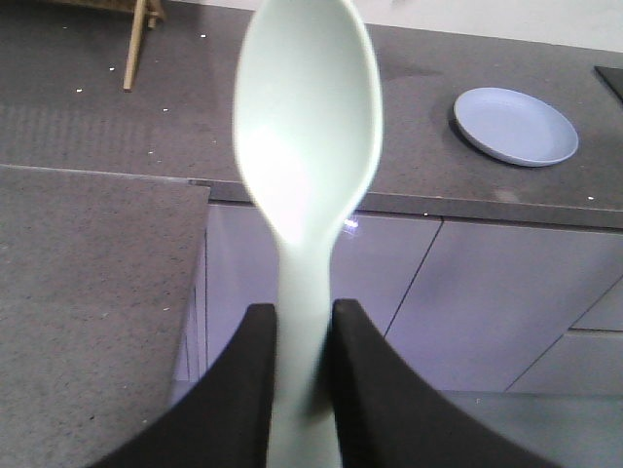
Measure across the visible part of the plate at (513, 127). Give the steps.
Real span ≈ 22.0 cm
Endpoints: (455, 105), (575, 150)
Span in the image = √((575 − 455)² + (150 − 105)²) = 128 px
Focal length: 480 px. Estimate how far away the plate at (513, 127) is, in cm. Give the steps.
Depth = focal length × real span ÷ span in the image = 480 × 22.0 ÷ 128 = 82.5 cm
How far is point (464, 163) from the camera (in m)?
0.833
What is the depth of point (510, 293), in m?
0.971
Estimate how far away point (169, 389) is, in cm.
50.0
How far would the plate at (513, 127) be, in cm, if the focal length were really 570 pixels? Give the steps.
Depth = focal length × real span ÷ span in the image = 570 × 22.0 ÷ 128 = 98.0 cm
